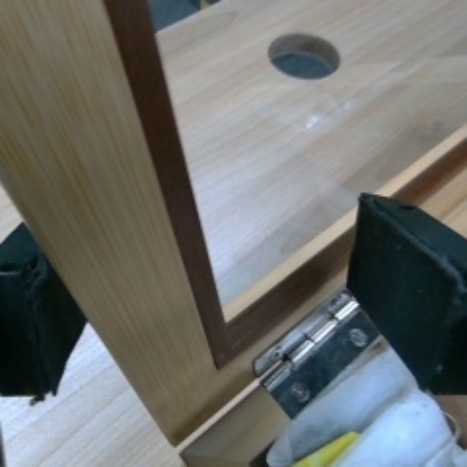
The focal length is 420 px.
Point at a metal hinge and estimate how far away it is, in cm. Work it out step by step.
Pixel: (300, 364)
Edge pixels: (296, 327), (336, 374)
Size in the image = sqrt((336 - 296)^2 + (374 - 327)^2) = 62 px
Physical size: about 1.7 cm
Depth = focal length * physical size / size in the image = 420 * 1.7 / 62 = 11.5 cm
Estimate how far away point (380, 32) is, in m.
0.31
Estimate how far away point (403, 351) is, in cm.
8.6
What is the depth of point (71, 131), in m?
0.05
